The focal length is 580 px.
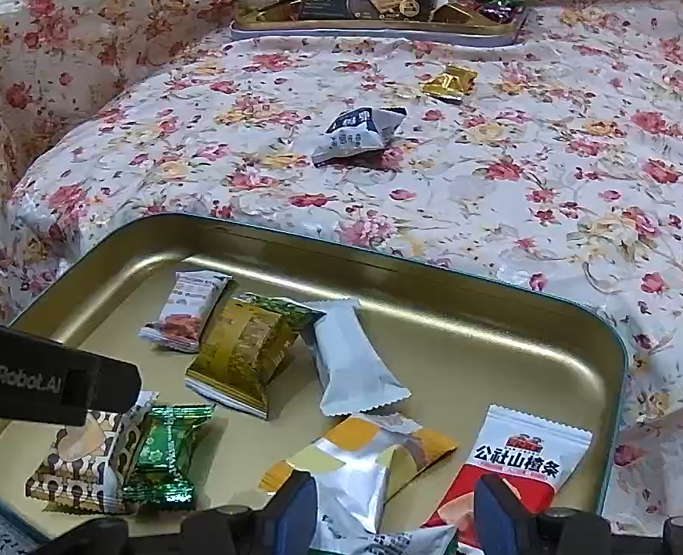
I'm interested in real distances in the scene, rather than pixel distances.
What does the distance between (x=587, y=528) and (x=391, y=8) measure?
0.56 meters

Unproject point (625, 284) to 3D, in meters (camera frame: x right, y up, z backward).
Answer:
(0.149, -0.001, -0.283)

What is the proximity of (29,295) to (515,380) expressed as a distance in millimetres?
400

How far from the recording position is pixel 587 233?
31.8cm

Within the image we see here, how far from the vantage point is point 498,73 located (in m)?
0.49

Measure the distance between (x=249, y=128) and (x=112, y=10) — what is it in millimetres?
253

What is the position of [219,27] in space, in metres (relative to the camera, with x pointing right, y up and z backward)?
(-0.156, 0.312, -0.672)

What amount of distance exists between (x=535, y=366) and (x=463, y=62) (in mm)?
336

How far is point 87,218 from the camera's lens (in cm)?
39.7

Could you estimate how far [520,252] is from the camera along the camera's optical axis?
308 millimetres

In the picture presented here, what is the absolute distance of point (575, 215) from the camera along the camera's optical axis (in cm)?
33.5

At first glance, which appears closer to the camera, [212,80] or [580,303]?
[580,303]

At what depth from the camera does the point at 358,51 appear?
0.55 m

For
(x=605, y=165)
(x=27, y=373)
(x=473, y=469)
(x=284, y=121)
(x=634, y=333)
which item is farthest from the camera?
(x=284, y=121)

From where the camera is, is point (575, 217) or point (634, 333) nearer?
point (634, 333)

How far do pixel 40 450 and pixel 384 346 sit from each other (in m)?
0.19

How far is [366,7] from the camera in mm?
552

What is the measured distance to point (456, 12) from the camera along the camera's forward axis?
53.7 cm

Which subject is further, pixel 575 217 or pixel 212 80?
pixel 212 80

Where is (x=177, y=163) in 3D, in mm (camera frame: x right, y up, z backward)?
(-124, 87, -427)

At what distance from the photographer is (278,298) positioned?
30.9 cm

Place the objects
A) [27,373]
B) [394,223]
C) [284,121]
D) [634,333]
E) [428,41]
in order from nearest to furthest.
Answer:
1. [27,373]
2. [634,333]
3. [394,223]
4. [284,121]
5. [428,41]

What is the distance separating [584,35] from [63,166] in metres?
0.55
